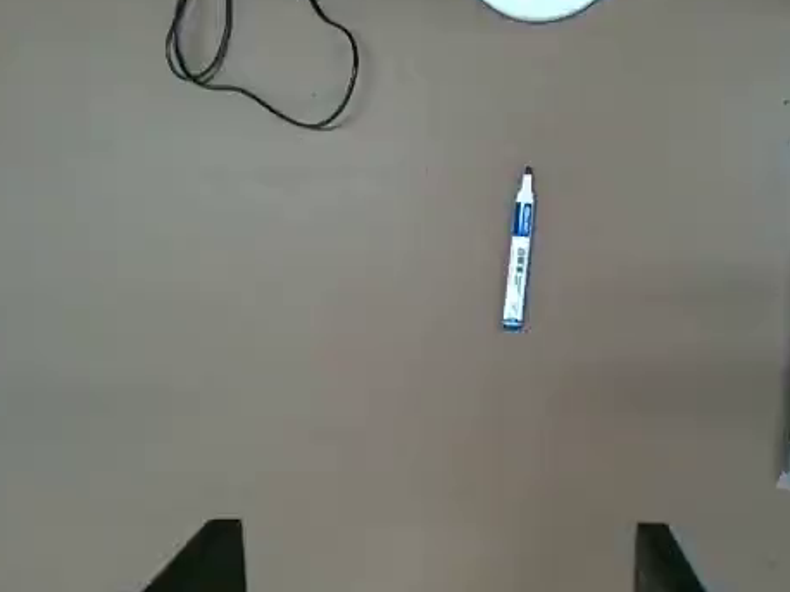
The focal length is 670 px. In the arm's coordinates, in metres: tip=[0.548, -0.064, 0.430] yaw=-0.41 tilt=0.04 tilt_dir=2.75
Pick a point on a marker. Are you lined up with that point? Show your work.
Marker: at (516, 254)
Where the gripper would land: (497, 310)
Offset right in the picture ~ 0.016 m
Offset up in the picture ~ 0.048 m
Picture right, in the arm's axes = (cos(yaw), sin(yaw)) = (cos(-0.41), sin(-0.41)) = (0.917, -0.399)
Picture up, in the arm's axes = (-sin(yaw), cos(yaw)) = (0.399, 0.917)
Move = offset right * picture right + offset up * picture up = 0.016 * (0.917, -0.399) + 0.048 * (0.399, 0.917) = (0.034, 0.038) m
New position = tip + move = (0.548, -0.064) + (0.034, 0.038) = (0.582, -0.026) m
Length of the move = sqrt(0.034**2 + 0.038**2) = 0.051 m
Lined up (within 0.02 m)? 0.051 >= 0.02, so no
